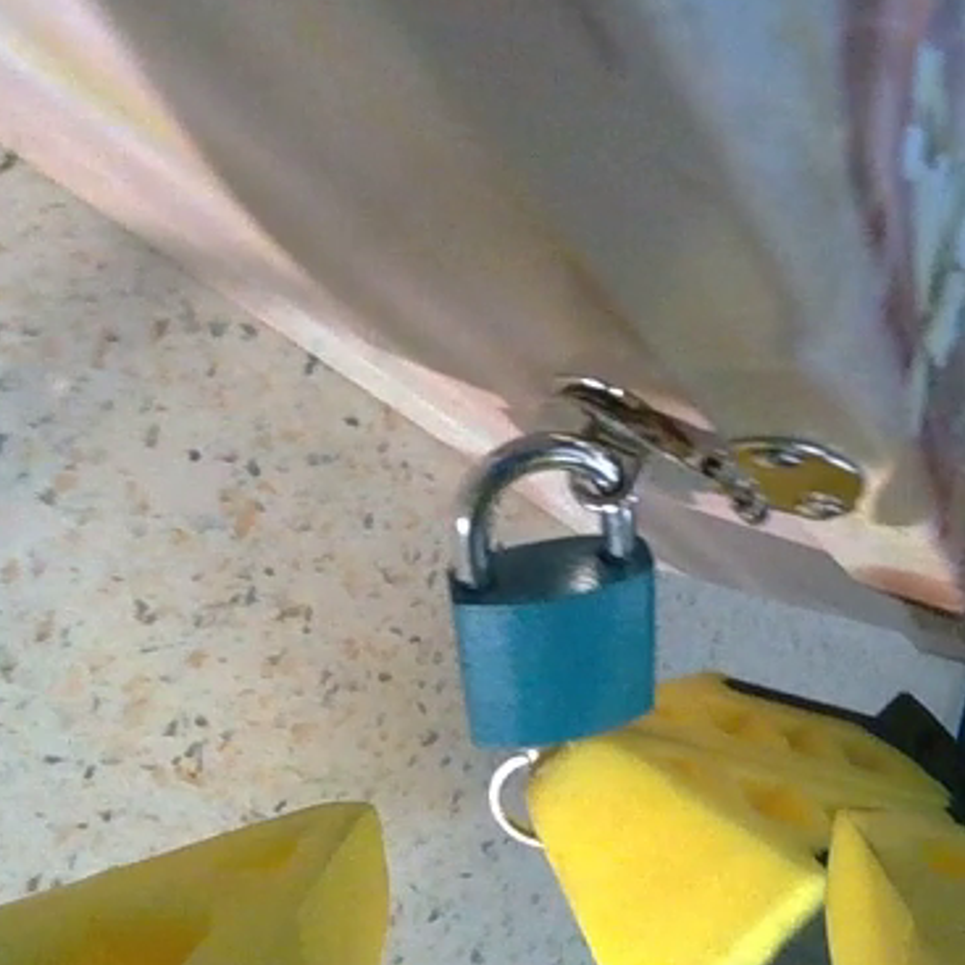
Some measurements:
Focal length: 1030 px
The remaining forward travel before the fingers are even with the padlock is 3.0 centimetres.
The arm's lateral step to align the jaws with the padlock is 0.6 centimetres to the left.
